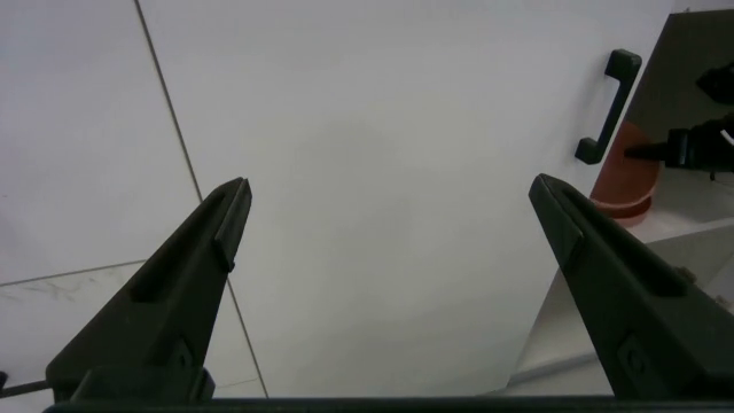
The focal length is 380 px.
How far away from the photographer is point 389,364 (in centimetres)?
48.0

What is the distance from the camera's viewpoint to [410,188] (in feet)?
1.06

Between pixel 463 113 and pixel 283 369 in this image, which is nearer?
pixel 463 113

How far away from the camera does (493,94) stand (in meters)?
0.29

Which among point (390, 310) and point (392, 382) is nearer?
point (390, 310)

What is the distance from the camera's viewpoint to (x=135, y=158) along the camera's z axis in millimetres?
250

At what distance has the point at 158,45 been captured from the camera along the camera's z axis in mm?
215

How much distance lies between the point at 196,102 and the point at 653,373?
0.832 ft

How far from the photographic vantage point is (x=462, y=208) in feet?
1.16

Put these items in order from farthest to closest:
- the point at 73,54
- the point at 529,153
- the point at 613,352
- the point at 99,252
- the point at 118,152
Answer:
the point at 529,153, the point at 99,252, the point at 118,152, the point at 73,54, the point at 613,352

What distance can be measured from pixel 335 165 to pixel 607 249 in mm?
219

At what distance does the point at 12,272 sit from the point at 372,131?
29.0cm

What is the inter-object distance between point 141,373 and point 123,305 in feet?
0.06

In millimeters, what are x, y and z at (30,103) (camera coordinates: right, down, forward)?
(-198, -62, 218)

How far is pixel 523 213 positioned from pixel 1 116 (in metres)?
0.41

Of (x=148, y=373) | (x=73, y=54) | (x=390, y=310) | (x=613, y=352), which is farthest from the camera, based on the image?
(x=390, y=310)

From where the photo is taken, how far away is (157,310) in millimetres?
77

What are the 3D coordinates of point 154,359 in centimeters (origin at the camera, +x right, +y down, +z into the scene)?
(-4.0, 2.8, 6.9)

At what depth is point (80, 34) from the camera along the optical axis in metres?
0.20

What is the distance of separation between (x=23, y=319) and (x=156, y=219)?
0.15 metres

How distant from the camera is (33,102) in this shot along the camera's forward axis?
218mm

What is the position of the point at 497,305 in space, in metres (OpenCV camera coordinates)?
(0.160, 0.119, 0.471)

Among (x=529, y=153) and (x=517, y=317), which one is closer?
(x=529, y=153)
